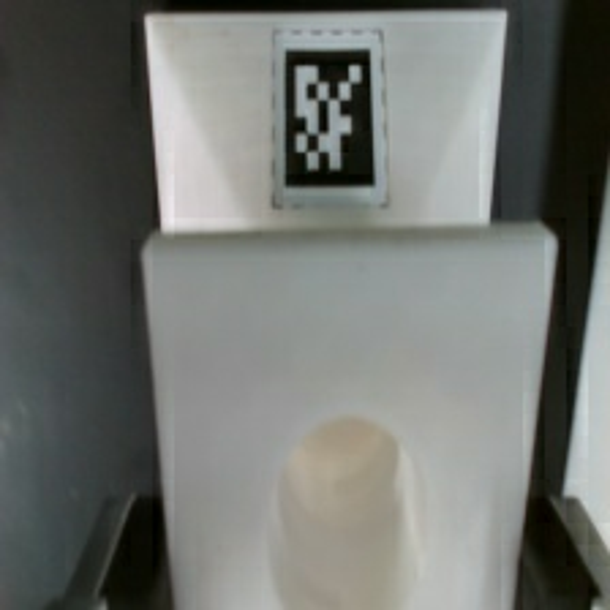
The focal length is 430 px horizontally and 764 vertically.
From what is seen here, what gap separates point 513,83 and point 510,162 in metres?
0.012

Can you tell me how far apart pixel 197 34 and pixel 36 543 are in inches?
4.49

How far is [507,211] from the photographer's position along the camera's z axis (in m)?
0.125

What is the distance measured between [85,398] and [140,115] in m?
0.053

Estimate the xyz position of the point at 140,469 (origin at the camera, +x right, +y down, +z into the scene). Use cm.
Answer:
(-5.4, 3.0, 13.7)

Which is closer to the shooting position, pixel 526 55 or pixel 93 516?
pixel 526 55

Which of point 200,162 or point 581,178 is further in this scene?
point 581,178

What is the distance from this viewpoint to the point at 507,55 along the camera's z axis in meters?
0.116

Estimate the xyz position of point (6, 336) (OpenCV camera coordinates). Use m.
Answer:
(-0.088, 0.006, 0.125)

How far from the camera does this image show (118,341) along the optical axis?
12.8 centimetres

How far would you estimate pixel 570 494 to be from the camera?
143 mm

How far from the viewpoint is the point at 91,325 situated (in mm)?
126

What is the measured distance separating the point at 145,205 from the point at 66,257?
2.4 centimetres

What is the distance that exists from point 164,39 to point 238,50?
0.048 ft

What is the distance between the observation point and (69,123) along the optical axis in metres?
0.114

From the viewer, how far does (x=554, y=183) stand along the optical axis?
0.124 meters

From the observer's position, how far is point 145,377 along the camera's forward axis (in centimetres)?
13.0

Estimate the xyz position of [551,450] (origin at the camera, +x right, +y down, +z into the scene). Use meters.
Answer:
(0.079, 0.028, 0.142)

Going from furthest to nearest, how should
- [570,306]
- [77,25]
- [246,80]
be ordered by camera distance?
[570,306] → [77,25] → [246,80]

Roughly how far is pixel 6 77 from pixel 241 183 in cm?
7.1

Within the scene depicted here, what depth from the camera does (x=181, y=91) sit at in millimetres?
87

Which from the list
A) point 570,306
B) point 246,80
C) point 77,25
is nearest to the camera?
point 246,80
